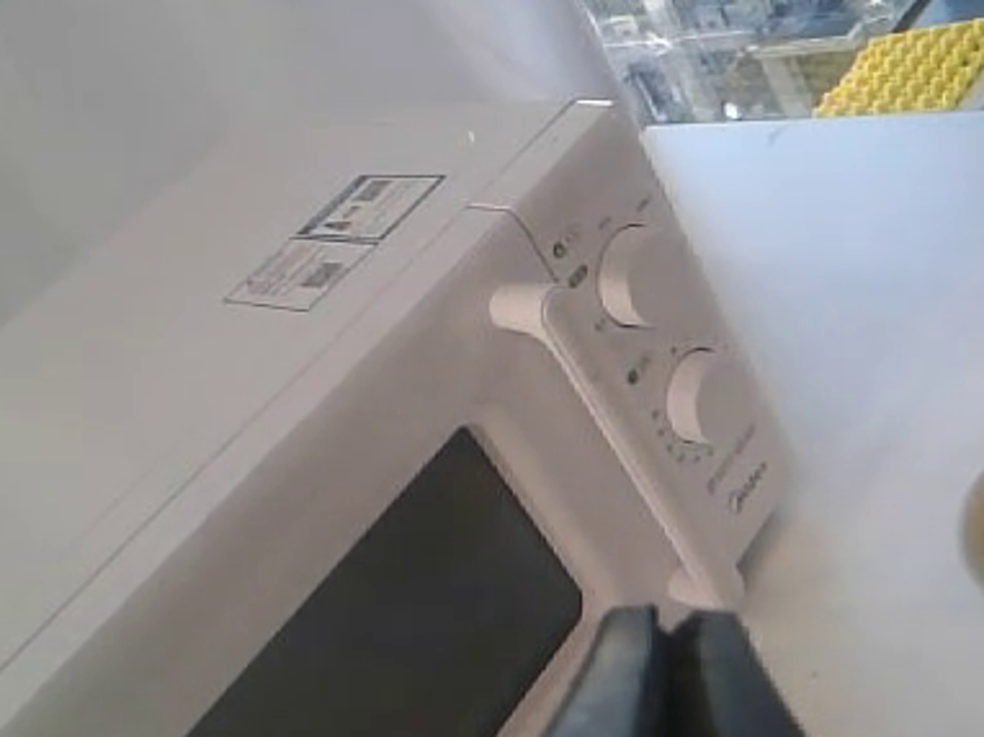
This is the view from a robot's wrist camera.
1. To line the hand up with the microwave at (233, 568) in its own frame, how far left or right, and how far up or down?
Left: 145 millimetres, down: 145 millimetres.
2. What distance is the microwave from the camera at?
Approximately 432 millimetres.
